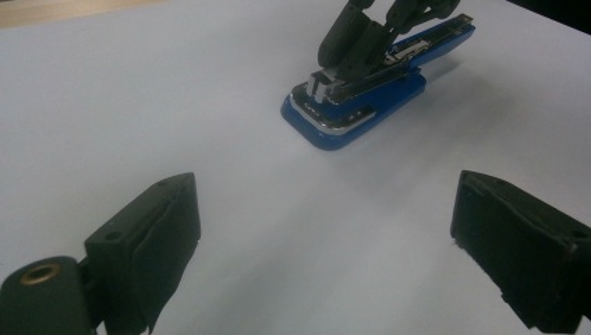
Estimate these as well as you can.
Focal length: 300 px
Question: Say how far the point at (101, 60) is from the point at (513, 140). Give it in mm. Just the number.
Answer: 342

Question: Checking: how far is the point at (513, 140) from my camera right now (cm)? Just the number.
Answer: 24.9

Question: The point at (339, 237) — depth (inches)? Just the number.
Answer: 6.7

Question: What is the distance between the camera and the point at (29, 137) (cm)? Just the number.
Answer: 18.4

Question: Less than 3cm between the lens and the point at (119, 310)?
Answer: no

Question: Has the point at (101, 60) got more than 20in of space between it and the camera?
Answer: no

